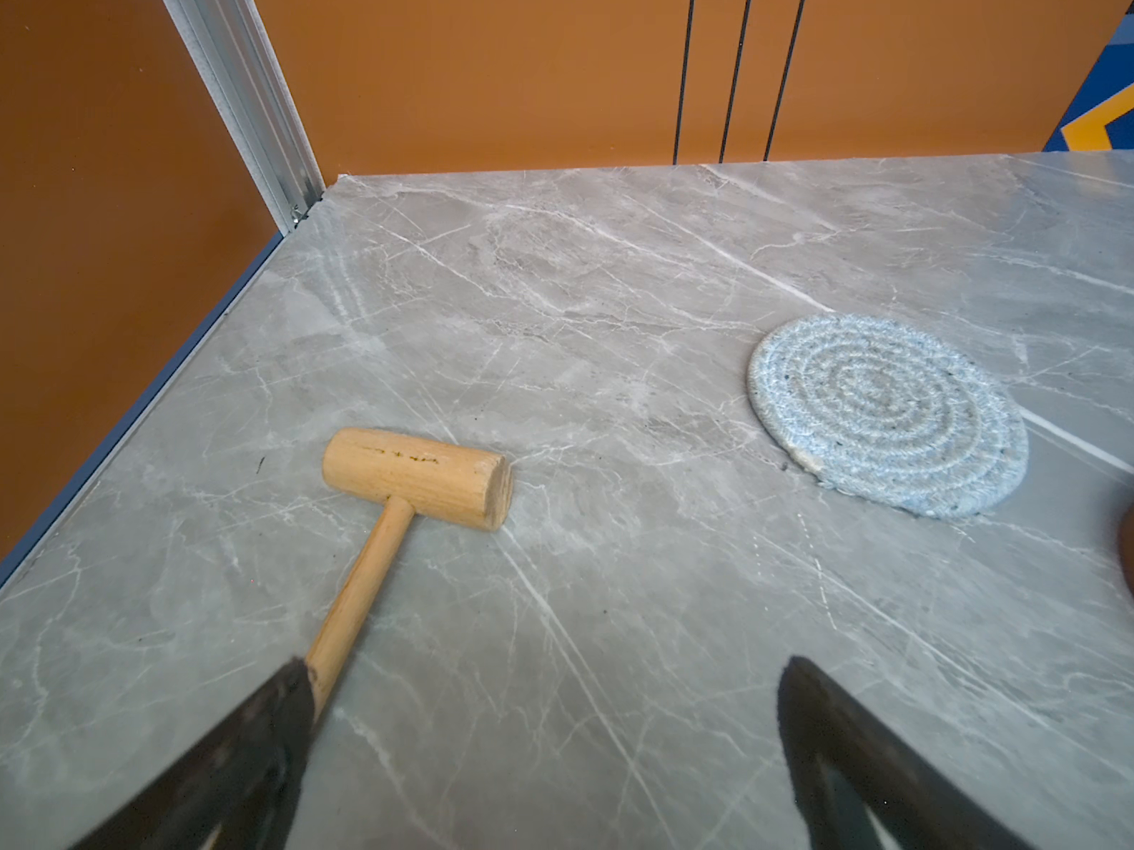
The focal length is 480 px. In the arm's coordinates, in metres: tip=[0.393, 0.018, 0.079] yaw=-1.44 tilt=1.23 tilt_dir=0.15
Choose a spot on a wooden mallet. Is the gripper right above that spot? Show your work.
Wooden mallet: at (412, 480)
Where the gripper would land: (563, 756)
Error right in the picture ≈ -0.054 m
Error up in the picture ≈ 0.079 m
Picture right, in the arm's axes = (cos(yaw), sin(yaw)) = (cos(-1.44), sin(-1.44)) = (0.130, -0.991)
Picture up, in the arm's axes = (-sin(yaw), cos(yaw)) = (0.991, 0.130)
Move = error right · picture right + error up · picture up = -0.054 · (0.130, -0.991) + 0.079 · (0.991, 0.130) = (0.071, 0.064) m
Goal = tip + move = (0.393, 0.018) + (0.071, 0.064) = (0.464, 0.082) m
Length of the move = √(0.071² + 0.064²) = 0.096 m
Lined up (within 0.02 m)? 0.096 ≥ 0.02, so no
